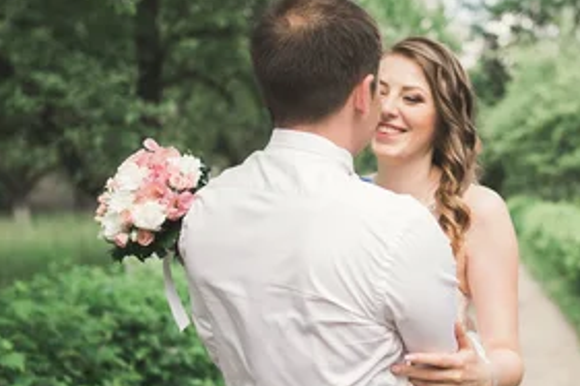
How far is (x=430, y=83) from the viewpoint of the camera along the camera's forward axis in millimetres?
2526

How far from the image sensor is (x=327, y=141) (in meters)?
1.61

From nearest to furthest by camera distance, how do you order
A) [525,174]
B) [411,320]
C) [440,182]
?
[411,320]
[440,182]
[525,174]

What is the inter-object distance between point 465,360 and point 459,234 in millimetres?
760

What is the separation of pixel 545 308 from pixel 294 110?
1297 cm

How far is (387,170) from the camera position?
2666 millimetres

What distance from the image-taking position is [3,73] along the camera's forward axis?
11396 millimetres

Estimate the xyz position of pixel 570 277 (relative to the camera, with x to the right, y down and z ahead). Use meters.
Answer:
(5.85, 1.75, 14.25)

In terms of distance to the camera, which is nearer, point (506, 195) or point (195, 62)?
point (195, 62)

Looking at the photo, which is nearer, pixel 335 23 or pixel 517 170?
pixel 335 23

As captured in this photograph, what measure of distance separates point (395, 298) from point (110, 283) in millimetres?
4293

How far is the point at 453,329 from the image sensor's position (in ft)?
5.07

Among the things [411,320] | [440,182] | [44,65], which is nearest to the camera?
[411,320]

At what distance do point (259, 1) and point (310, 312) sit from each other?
10356 mm

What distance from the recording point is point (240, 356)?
5.25 ft

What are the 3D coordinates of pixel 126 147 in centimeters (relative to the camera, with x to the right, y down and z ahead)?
(-194, -53, 901)

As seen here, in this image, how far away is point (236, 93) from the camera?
45.8ft

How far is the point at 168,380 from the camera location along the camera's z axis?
5.06 meters

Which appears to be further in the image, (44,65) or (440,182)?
(44,65)

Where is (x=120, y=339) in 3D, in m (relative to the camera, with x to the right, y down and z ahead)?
(-1.12, 0.99, 4.88)

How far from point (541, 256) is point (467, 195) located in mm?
19473

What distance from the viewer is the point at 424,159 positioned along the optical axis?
8.53 feet
